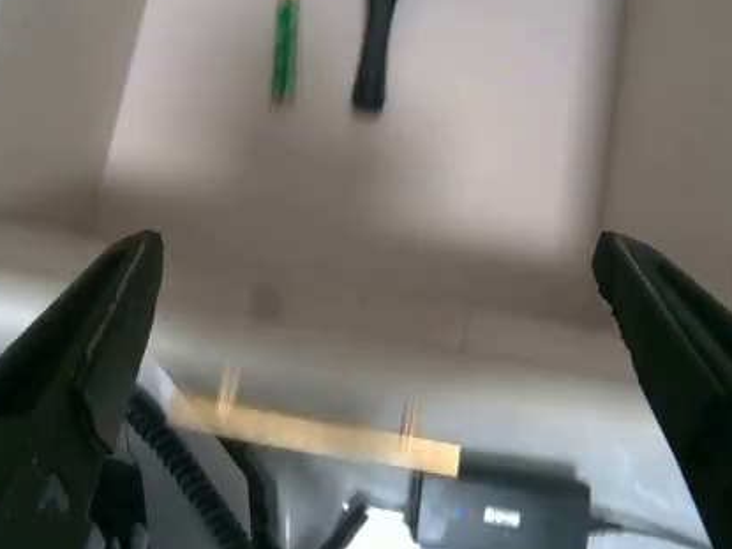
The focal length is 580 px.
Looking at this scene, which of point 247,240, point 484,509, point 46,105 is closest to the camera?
point 46,105

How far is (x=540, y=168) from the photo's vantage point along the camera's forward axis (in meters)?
0.40

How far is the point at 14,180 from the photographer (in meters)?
0.28

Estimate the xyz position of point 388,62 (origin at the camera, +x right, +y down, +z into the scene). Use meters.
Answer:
(0.015, -0.149, 0.403)

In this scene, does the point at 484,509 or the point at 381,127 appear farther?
the point at 484,509

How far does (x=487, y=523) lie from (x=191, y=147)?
579 mm

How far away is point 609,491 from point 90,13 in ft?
2.46

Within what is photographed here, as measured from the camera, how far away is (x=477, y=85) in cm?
40.5

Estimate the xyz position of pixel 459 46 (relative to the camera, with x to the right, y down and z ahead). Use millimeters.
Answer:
(65, -161, 407)

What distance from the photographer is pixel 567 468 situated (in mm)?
745

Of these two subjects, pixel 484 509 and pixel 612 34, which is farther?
pixel 484 509

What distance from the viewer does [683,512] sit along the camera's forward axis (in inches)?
29.87

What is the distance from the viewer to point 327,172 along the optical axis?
393mm

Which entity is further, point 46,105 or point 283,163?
point 283,163

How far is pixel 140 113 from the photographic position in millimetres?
385

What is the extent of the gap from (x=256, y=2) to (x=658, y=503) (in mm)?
744

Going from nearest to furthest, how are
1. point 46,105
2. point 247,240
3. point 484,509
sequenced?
point 46,105 → point 247,240 → point 484,509

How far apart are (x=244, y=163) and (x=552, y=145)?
212mm

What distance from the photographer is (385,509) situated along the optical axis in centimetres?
74.9

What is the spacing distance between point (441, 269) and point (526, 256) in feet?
0.19

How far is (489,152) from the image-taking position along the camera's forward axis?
401 millimetres

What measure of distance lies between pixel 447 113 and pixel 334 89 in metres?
0.08

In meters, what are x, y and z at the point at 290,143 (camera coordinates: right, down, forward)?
(-0.053, -0.090, 0.393)
